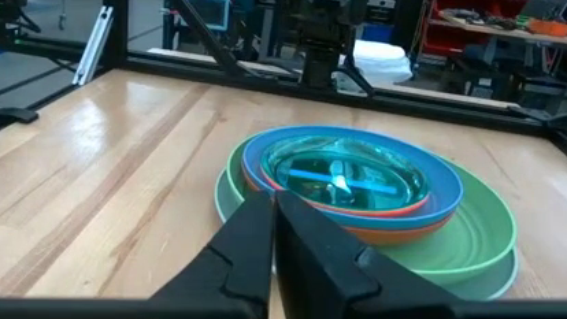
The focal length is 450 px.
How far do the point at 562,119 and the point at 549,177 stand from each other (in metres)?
0.16

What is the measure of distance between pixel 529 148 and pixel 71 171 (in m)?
0.59

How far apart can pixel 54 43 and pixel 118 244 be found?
0.56 m

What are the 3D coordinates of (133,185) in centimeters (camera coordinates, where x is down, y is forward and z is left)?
(2.5, 40.7, 14.3)

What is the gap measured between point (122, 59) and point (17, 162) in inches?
13.80

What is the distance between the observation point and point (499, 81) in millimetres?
2508

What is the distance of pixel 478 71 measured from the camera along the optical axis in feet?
8.34

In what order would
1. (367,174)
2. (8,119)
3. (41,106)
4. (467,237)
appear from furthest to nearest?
1. (41,106)
2. (8,119)
3. (367,174)
4. (467,237)

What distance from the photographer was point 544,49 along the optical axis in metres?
2.77

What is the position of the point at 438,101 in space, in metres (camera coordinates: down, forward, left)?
(-0.092, 0.729, -0.241)

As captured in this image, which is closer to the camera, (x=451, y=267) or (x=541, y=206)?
(x=451, y=267)

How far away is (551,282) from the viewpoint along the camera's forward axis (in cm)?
38.2

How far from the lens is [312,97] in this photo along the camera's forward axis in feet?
2.31

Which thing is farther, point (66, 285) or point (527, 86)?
point (527, 86)

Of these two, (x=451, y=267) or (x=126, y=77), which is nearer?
(x=451, y=267)

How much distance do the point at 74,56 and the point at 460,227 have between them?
0.64m

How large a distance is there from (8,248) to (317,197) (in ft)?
0.81

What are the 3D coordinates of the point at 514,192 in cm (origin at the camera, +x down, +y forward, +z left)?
(3.4, 52.2, -24.9)

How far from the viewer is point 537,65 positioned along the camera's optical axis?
2860mm

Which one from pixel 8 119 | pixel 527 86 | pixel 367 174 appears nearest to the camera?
pixel 367 174

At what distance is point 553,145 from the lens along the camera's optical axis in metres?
0.67

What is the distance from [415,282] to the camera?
0.217ft

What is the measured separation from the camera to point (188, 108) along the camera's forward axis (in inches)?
23.67
